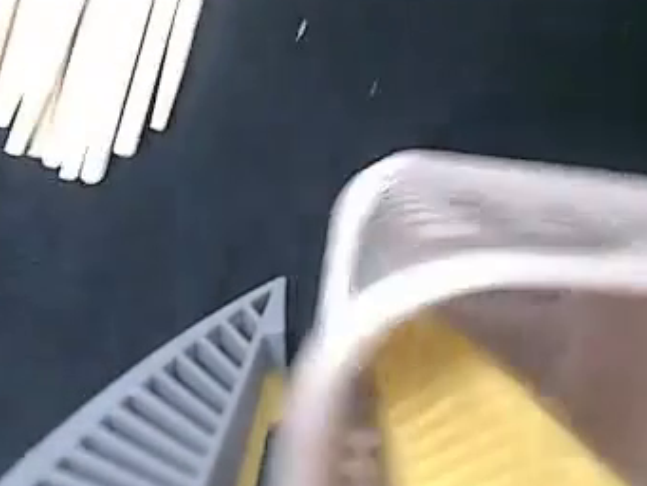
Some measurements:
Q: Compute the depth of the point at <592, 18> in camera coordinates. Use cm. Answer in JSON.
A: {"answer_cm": 22}
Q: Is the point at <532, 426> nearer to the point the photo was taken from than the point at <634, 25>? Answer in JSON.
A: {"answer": true}
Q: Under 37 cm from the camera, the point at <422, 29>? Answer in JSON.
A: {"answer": true}
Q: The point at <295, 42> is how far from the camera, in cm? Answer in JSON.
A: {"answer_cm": 23}
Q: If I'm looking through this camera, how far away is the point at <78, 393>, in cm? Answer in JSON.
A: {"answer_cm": 25}
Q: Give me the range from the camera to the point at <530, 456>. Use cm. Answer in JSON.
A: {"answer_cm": 10}
